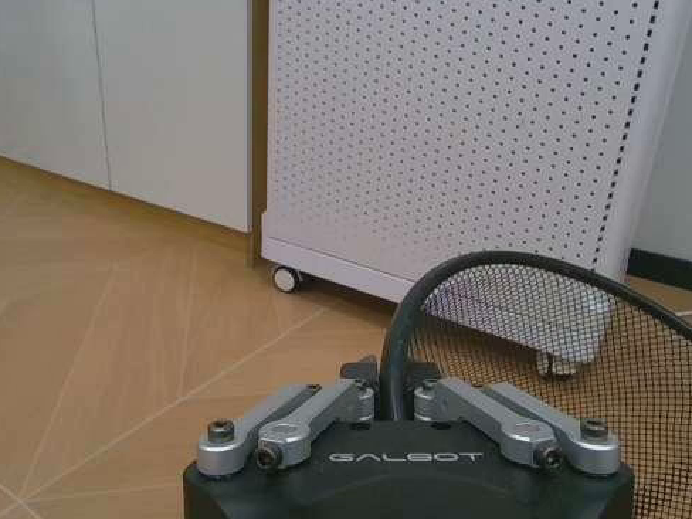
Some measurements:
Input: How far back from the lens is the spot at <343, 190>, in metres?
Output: 0.845m
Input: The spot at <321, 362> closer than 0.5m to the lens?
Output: no
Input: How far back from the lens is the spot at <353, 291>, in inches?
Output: 39.8in
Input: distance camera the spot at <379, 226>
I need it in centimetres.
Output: 83.1cm
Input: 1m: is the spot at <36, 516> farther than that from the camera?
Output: no
